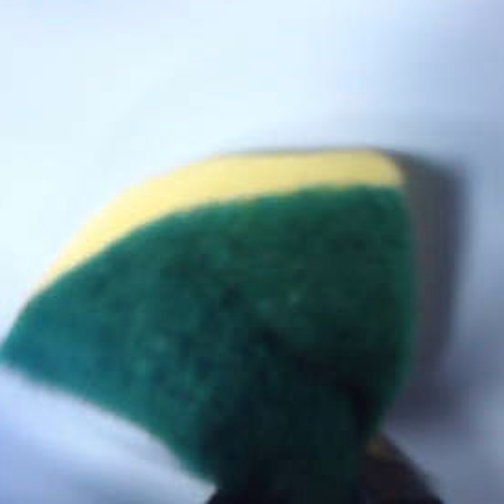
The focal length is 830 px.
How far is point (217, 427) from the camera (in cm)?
11.1
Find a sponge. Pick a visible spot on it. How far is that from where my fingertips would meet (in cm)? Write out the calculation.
Where the fingertips would meet: at (320, 440), depth ≈ 13.4 cm
Sponge: at (227, 309), depth ≈ 11.9 cm
Ahead = object depth - fingertip depth = 11.9 - 13.4 = -1.5 cm
Right of the fingertips ≈ -1.4 cm
Down from the fingertips ≈ -2.2 cm
Straight-line distance = √(ahead² + right² + down²) = √((-1.5)² + (-1.4)² + (-2.2)²) = 3.0 cm
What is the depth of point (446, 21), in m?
0.120
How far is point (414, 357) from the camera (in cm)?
13.1
